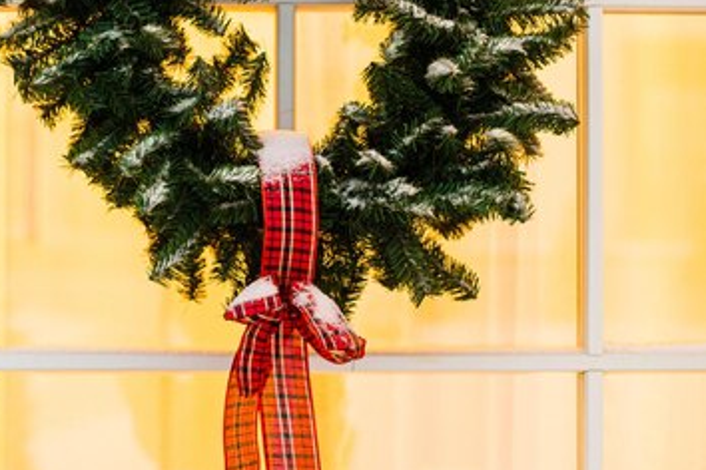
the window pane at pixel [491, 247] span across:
0.257 metres
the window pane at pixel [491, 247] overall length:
0.393 metres
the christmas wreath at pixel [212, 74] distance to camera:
1.157 metres
